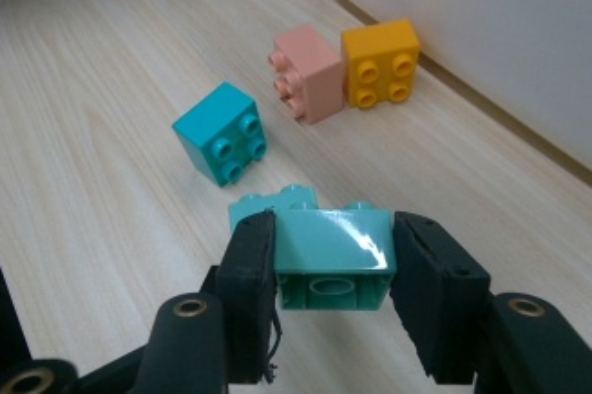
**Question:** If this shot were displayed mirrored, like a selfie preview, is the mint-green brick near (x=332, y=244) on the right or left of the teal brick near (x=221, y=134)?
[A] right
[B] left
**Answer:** [B]

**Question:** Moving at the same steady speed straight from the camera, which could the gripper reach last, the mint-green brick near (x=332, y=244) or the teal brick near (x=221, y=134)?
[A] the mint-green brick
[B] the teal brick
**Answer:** [B]

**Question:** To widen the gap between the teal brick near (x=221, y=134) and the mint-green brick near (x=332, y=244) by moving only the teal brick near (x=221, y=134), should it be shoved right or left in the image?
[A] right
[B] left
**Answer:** [B]

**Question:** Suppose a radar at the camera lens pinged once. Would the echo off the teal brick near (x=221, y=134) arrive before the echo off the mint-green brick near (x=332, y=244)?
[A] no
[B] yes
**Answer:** [A]

